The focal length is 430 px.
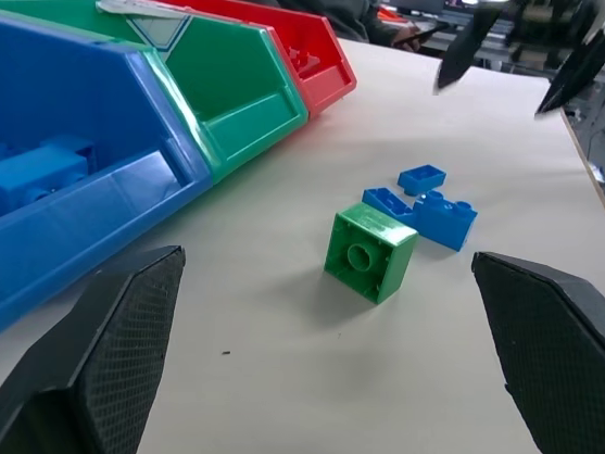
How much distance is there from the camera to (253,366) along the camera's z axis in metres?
0.142

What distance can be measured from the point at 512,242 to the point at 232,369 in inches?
6.99

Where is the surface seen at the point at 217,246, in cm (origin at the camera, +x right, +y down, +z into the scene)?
(-3.9, 0.9, 19.6)

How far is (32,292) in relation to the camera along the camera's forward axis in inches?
4.82

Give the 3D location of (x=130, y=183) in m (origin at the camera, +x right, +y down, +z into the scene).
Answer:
(-0.062, -0.016, 0.154)

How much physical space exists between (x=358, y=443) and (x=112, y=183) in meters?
0.117

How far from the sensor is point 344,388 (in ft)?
0.458

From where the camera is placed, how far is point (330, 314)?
0.170 metres

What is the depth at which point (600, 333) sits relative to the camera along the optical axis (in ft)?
0.207

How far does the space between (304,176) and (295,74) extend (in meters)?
0.066

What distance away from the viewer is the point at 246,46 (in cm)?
26.4

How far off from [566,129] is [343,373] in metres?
0.435

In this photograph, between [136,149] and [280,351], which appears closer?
[280,351]

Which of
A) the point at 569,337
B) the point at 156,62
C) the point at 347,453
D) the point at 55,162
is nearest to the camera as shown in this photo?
the point at 569,337

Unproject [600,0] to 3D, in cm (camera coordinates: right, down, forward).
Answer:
(18.8, -14.4, 27.3)

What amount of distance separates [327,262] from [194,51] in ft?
0.582

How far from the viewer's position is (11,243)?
120 mm

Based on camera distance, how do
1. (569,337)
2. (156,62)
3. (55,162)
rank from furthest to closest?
(156,62), (55,162), (569,337)

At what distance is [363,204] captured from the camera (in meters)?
0.185

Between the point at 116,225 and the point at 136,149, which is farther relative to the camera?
the point at 136,149

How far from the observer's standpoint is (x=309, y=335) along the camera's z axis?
0.520 ft

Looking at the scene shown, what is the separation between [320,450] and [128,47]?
6.28 inches

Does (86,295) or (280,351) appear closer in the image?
(86,295)
